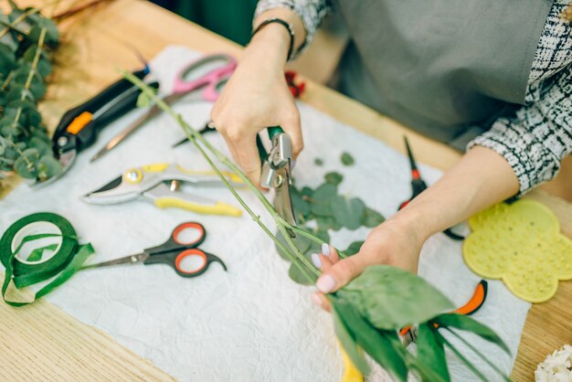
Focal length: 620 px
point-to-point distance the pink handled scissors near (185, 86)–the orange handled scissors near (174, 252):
10.2 inches
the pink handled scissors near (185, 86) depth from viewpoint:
33.6 inches
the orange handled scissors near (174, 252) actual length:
6.1 inches
